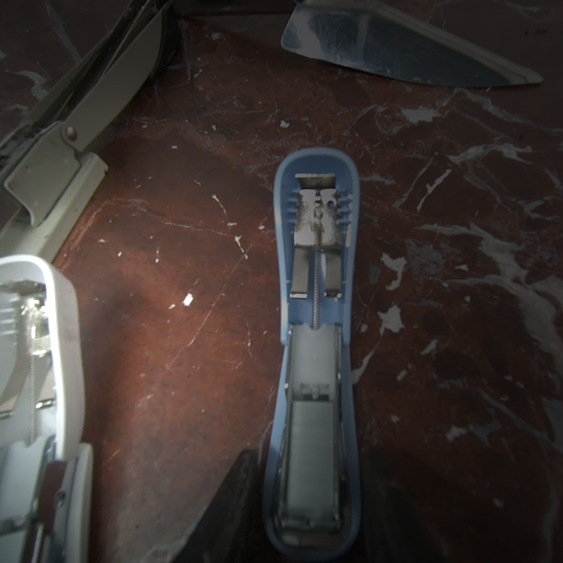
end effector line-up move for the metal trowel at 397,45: 6.1 cm to the right, 12.3 cm up
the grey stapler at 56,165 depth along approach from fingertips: 10.0 cm
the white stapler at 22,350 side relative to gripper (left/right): left
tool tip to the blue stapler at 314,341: 3.4 cm
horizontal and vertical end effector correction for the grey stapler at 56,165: 11.7 cm to the left, 6.6 cm up
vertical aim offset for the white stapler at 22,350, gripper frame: 2.3 cm up
